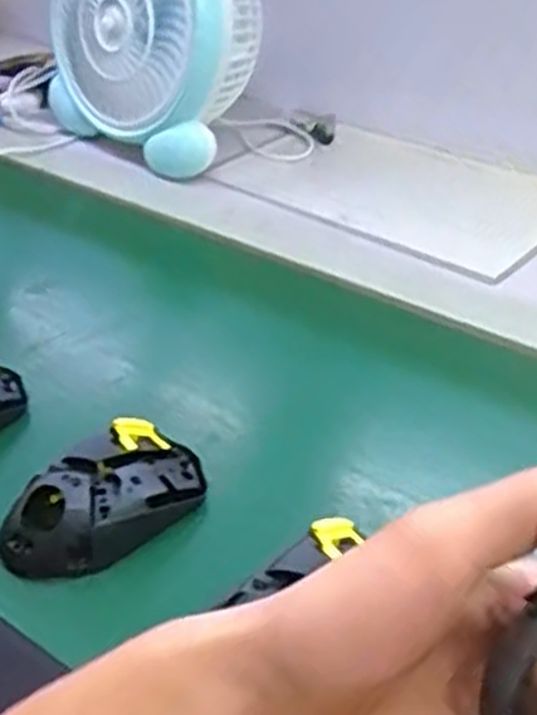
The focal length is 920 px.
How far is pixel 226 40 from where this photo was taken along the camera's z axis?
812 millimetres

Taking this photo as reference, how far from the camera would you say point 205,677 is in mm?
259

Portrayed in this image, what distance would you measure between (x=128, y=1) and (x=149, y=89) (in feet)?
0.26

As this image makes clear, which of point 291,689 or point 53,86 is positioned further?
point 53,86

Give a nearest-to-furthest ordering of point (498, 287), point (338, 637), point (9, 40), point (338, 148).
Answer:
point (338, 637)
point (498, 287)
point (338, 148)
point (9, 40)

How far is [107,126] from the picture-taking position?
89.8 centimetres

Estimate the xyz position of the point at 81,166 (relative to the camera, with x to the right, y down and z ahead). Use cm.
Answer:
(-19.2, -19.6, 92.8)

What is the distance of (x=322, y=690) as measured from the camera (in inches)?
9.61

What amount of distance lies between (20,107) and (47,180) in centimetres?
11.9

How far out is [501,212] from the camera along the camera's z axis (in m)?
0.88

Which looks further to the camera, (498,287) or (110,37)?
(110,37)

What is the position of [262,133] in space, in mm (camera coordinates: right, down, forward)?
(-7, -239, 980)

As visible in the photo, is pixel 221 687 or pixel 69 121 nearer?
pixel 221 687

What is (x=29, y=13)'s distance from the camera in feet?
4.26

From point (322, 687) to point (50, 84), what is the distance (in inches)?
33.16

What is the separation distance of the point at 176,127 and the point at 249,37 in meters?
0.11

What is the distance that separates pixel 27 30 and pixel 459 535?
4.114ft

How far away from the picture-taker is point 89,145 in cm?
94.7

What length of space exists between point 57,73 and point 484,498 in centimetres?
82.9

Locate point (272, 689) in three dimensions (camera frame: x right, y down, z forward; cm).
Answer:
(0.1, 8.9, 25.1)

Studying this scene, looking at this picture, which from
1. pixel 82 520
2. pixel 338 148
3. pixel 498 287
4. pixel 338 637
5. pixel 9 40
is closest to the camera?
pixel 338 637

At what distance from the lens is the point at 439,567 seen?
0.790ft

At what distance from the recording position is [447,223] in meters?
0.88
